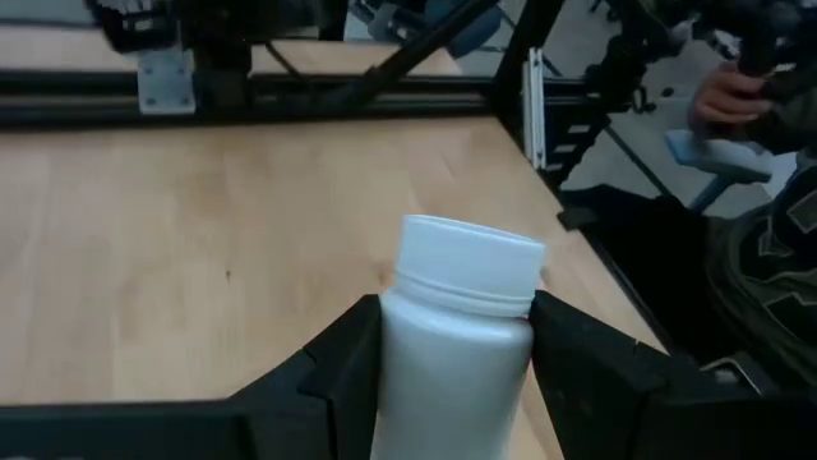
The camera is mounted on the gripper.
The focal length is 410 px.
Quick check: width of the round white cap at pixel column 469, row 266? 0.7 inches, roughly.
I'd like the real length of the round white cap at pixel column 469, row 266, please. Estimated 1.2 inches.
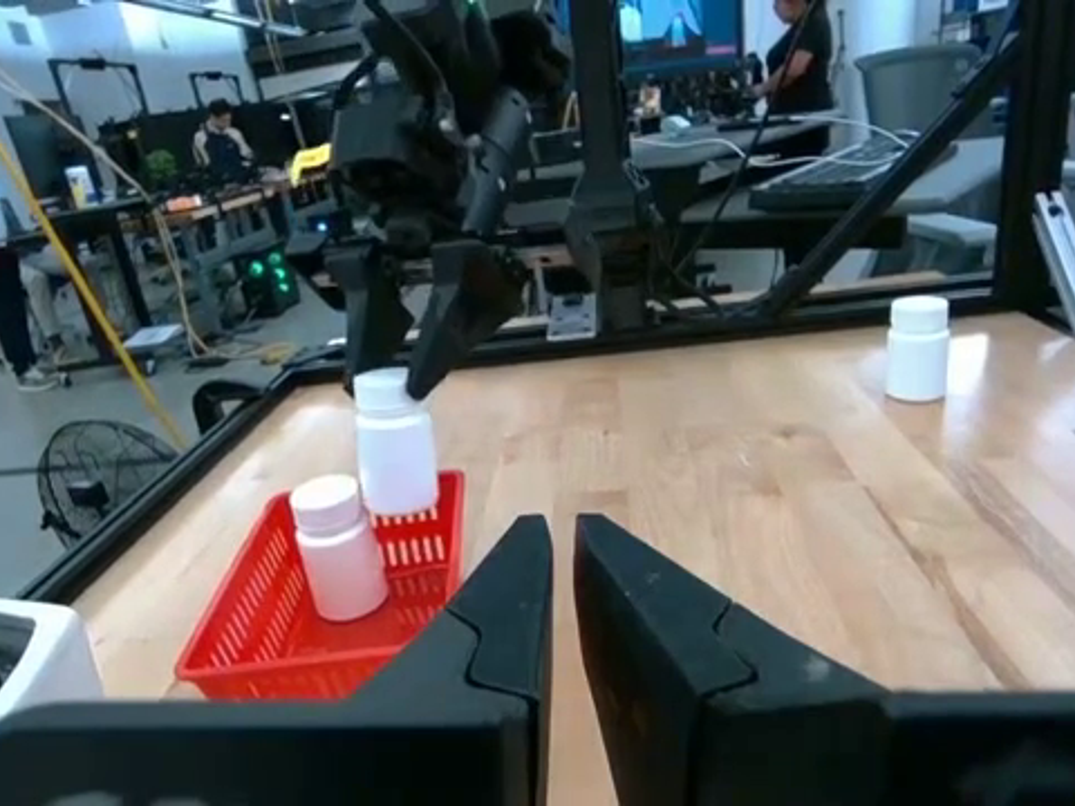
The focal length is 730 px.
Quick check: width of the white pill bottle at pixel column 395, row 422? 1.5 inches, roughly.
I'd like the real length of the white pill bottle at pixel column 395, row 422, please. Estimated 2.9 inches.
